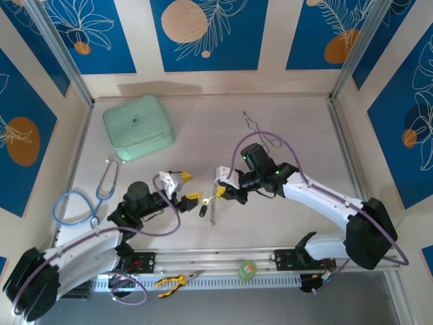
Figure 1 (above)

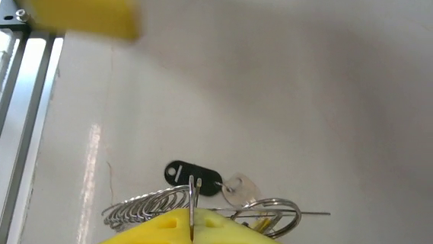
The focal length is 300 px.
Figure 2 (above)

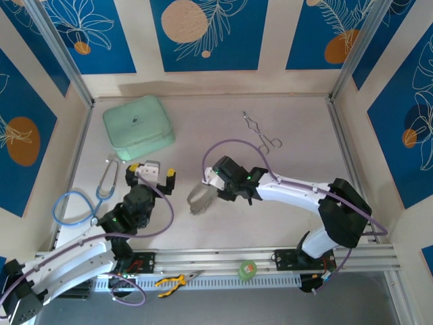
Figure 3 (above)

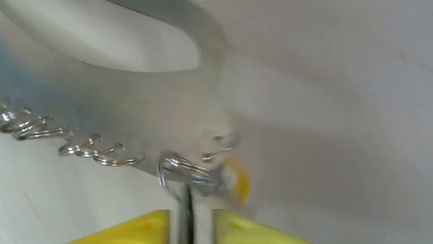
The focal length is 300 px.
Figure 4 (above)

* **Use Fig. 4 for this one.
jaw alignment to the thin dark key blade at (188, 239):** 0.2 cm left, then 5.9 cm down
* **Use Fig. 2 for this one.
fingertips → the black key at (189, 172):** 15.3 cm
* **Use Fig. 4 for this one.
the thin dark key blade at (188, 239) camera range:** 16.2 cm
